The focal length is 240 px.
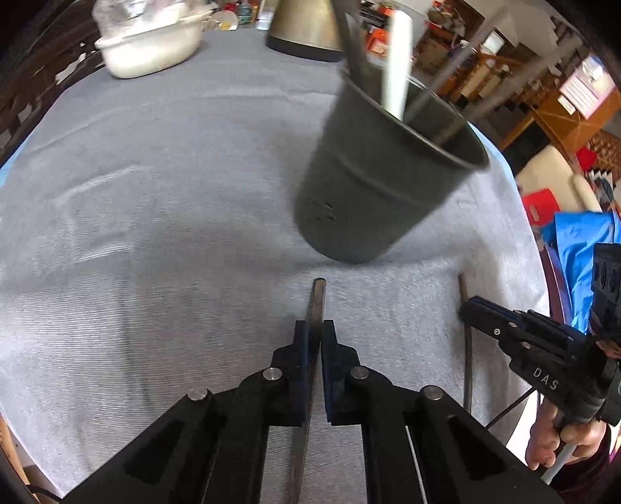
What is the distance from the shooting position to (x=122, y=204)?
116 mm

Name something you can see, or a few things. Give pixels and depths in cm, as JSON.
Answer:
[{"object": "dark metal utensil holder", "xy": [380, 182], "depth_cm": 7.8}, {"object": "dark chopstick", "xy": [318, 299], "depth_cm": 12.8}, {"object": "grey tablecloth", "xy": [155, 233], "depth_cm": 11.7}]

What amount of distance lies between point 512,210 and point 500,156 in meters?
0.167

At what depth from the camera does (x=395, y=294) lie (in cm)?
14.4

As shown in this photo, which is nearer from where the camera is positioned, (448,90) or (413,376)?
(413,376)

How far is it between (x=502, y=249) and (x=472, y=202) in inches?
2.61

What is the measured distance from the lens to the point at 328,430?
10.4 cm

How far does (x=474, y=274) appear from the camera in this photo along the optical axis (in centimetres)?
17.7

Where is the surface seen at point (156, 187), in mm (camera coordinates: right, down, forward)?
(-101, -52, 127)

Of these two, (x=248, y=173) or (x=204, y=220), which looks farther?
(x=248, y=173)

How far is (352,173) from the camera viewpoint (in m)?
0.081

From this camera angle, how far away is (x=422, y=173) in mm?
68

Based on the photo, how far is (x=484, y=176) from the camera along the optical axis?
0.874 ft

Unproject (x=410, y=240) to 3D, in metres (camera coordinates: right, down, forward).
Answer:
(0.074, -0.019, 0.165)

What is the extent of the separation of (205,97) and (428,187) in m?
0.223

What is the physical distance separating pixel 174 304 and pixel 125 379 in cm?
5.1

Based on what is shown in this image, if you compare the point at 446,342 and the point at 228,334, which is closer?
the point at 228,334

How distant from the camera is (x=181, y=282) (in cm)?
11.2
